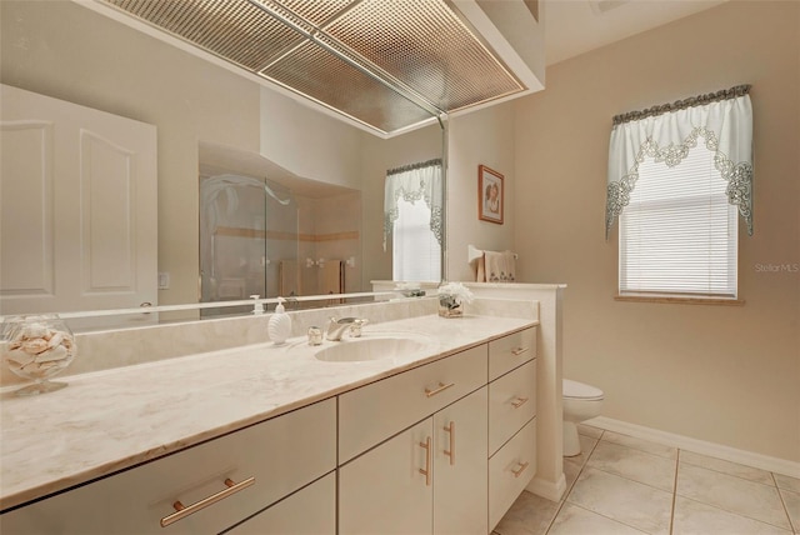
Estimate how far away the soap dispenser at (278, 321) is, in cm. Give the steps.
Endpoints: (279, 297), (279, 344)
Physical size ~ 15.5 cm
Size in pixels = 344 - 297 = 47 px
Focal length ~ 350 px
Depth = focal length * physical size / size in pixels = 350 * 15.5 / 47 = 115.4 cm
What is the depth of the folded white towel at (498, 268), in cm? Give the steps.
Endpoints: (478, 268), (515, 268)
Physical size ~ 24.9 cm
Size in pixels = 515 - 478 = 37 px
Depth = focal length * physical size / size in pixels = 350 * 24.9 / 37 = 235.5 cm
